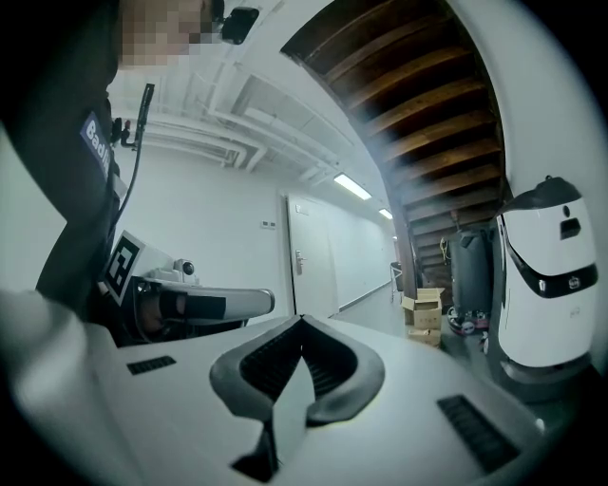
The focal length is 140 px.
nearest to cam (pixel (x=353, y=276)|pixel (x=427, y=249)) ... pixel (x=427, y=249)
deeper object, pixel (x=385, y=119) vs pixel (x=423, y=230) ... pixel (x=423, y=230)
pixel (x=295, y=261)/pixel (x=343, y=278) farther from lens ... pixel (x=343, y=278)
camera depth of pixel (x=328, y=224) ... 2.59 meters
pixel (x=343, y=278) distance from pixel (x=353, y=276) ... 0.38 meters
